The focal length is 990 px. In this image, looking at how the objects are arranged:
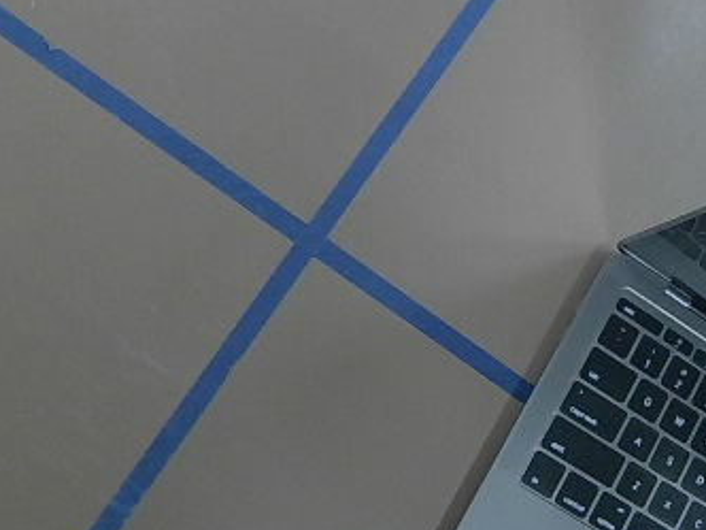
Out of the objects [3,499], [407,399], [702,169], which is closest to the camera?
[3,499]

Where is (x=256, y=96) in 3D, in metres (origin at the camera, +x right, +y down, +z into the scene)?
(-0.042, -0.075, 0.449)

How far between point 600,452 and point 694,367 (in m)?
0.064

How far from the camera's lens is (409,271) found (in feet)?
1.488

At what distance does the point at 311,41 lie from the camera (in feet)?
1.492

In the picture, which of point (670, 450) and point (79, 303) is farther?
point (670, 450)

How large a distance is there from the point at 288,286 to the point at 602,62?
189 mm

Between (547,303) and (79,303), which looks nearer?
(79,303)

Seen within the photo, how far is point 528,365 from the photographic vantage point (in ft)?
1.502

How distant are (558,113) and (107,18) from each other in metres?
0.208

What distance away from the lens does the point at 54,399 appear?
42.5 centimetres

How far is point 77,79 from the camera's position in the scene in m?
0.438

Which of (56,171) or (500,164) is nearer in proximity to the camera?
(56,171)

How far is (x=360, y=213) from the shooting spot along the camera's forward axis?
0.452 meters

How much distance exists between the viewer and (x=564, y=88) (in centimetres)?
47.3

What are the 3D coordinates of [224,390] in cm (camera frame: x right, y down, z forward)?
(-5.5, 5.4, 43.6)

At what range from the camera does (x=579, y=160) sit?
47.1 cm

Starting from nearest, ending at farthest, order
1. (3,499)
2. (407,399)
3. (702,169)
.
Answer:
(3,499)
(407,399)
(702,169)

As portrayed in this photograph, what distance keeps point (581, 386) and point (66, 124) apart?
25.5 cm

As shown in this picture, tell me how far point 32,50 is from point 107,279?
0.332ft

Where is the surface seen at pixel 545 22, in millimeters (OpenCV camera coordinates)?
(93, -118, 474)

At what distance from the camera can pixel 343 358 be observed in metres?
0.445

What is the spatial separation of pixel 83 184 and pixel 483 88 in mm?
184
